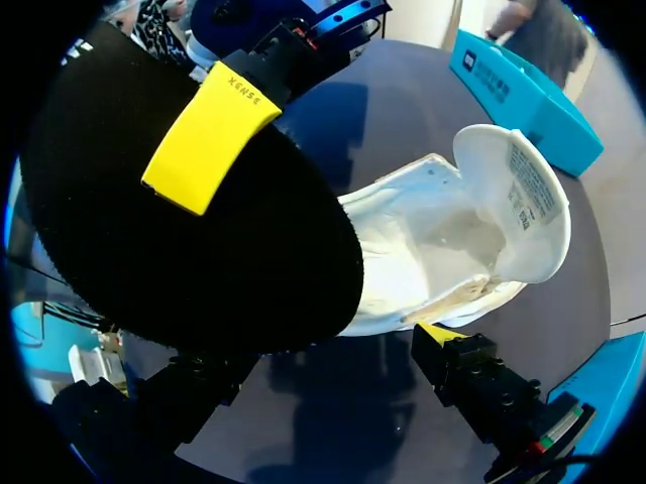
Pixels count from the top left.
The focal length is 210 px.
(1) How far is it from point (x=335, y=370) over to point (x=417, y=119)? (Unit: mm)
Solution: 356 mm
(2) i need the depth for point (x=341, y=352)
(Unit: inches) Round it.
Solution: 7 in
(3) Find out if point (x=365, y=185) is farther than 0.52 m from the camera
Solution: Nope
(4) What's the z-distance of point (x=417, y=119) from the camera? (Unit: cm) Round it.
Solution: 27 cm
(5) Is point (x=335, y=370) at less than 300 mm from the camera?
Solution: Yep
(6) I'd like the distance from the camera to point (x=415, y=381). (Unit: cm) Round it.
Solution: 16 cm
